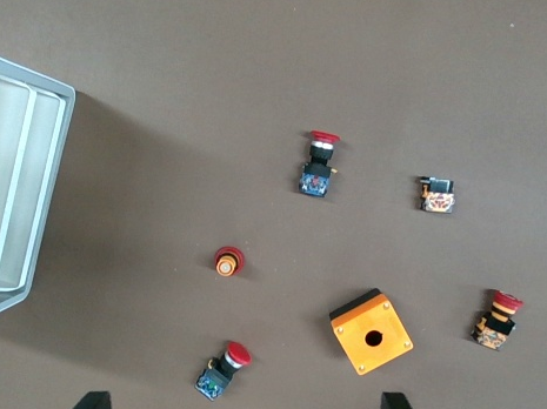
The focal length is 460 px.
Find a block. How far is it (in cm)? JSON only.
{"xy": [371, 334], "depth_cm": 57.2}
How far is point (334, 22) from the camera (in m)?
0.561
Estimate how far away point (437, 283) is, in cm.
62.1
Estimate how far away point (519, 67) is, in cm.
57.2
